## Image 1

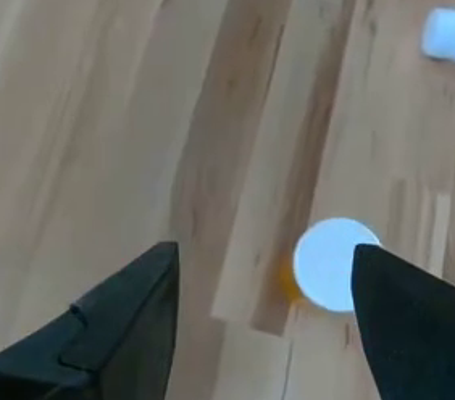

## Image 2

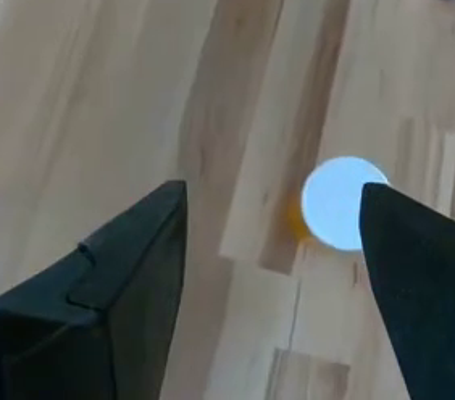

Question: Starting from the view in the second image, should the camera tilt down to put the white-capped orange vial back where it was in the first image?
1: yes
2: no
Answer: 2: no

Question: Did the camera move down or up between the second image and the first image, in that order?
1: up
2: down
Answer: 1: up

